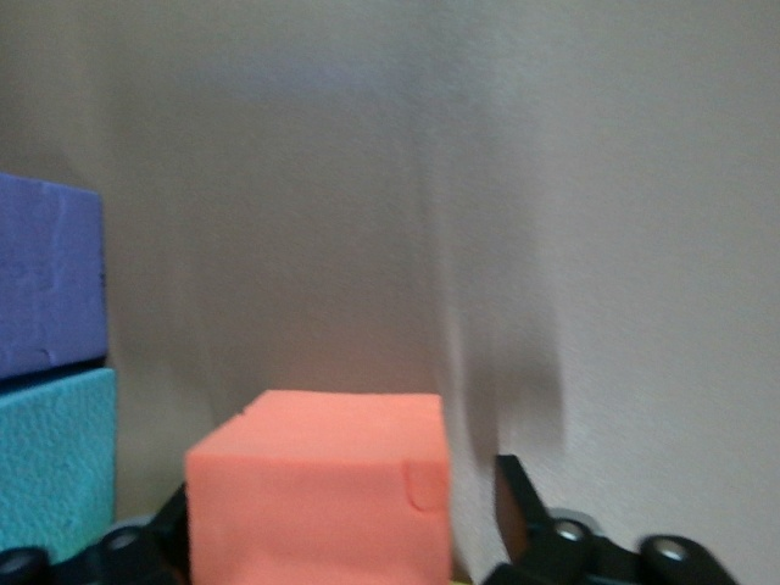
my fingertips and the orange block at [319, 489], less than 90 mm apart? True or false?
true

